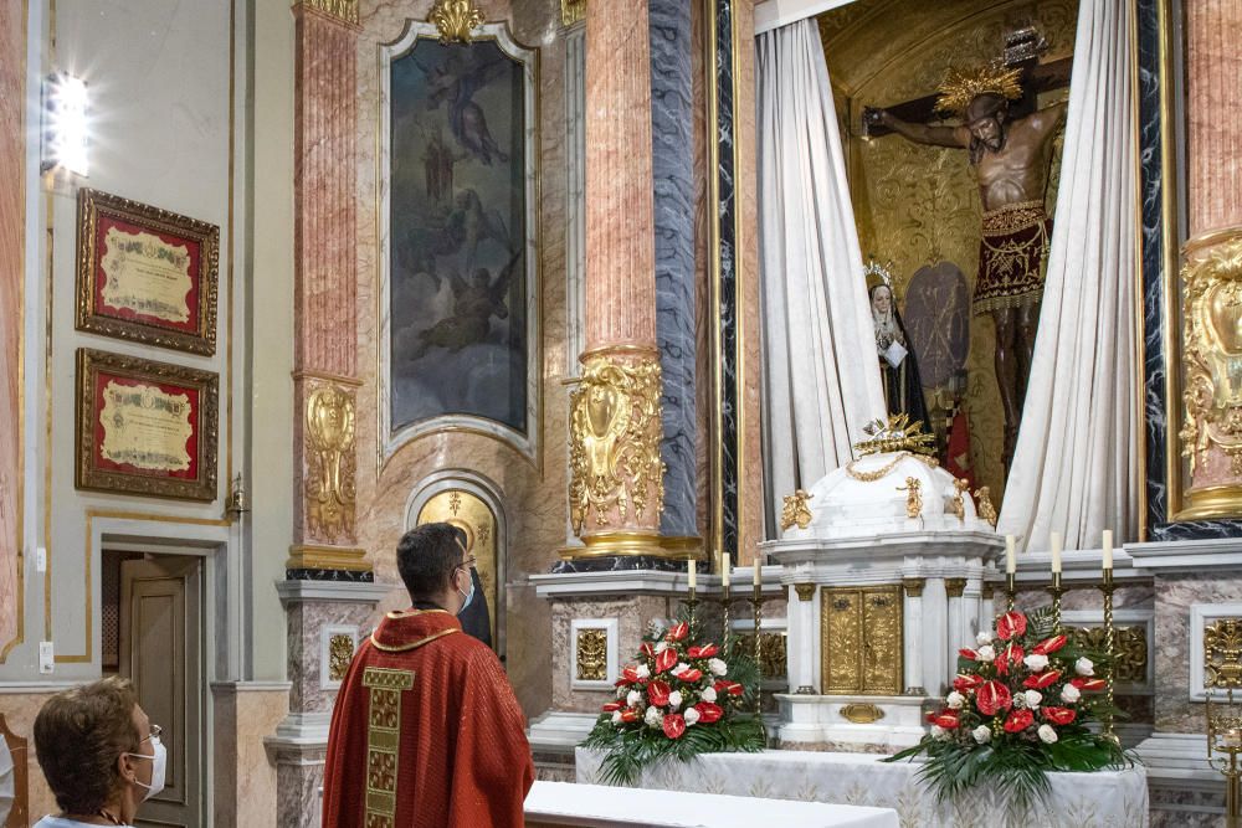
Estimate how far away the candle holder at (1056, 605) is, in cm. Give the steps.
Opposite edges: (1055, 570), (1059, 631)
Physical size ≈ 31.4 cm
Size in the image = √((1059 − 1055)² + (631 − 570)²) = 61 px
Focal length ≈ 1480 px
Distance = focal length × physical size / size in the image = 1480 × 31.4 / 61 = 761.8 cm
